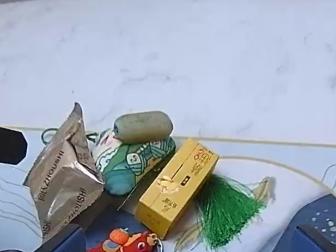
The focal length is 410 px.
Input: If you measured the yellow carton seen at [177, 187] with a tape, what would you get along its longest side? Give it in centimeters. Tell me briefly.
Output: Around 7.8 centimeters, longest side.
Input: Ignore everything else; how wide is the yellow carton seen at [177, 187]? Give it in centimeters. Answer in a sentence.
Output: I'd say 3.2 centimeters.
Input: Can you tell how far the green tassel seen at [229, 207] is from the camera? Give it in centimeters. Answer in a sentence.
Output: The depth is 32.7 centimeters.
